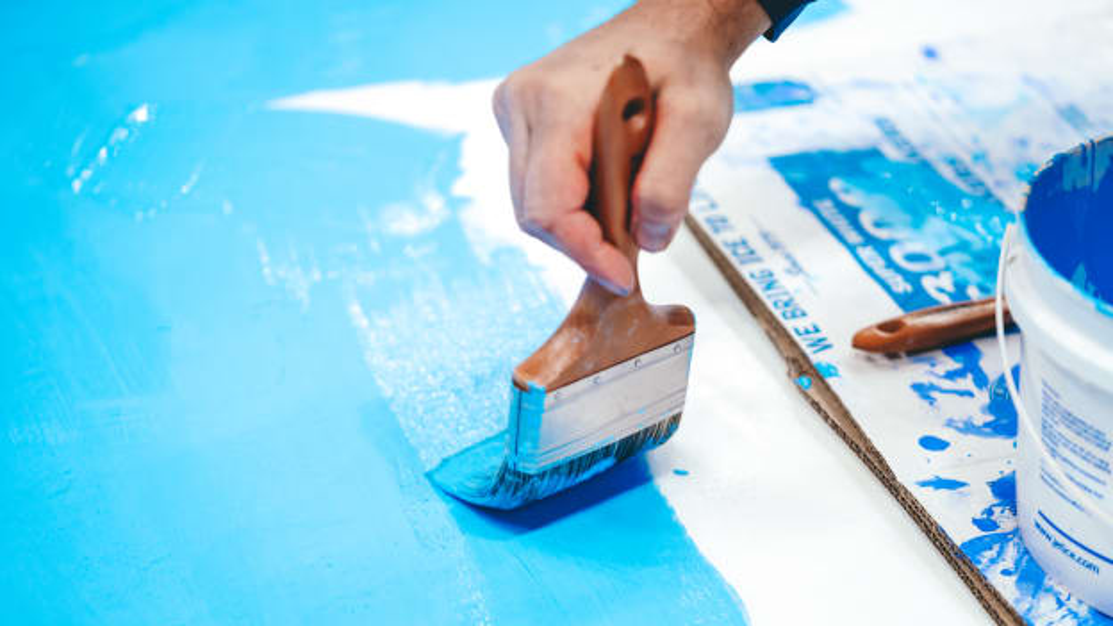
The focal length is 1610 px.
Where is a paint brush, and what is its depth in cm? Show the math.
Pixel: (591, 348)
Opposite edges: (548, 494), (644, 70)
Span in pixels = sqrt((644 - 548)**2 + (494 - 70)**2) = 435 px
Real span ~ 22.0 cm
Depth = focal length * real span / span in pixels = 1610 * 22.0 / 435 = 81.4 cm
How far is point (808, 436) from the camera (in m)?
0.909
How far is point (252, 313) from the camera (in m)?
0.965
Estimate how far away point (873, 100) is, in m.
1.176
